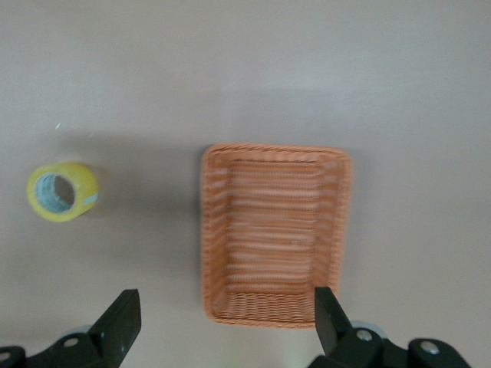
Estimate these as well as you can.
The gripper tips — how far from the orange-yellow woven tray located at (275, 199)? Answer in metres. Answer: 0.404
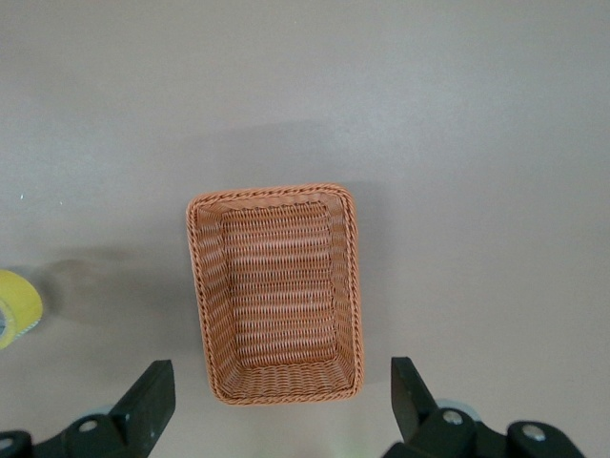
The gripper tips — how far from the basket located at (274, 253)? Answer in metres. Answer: 0.439
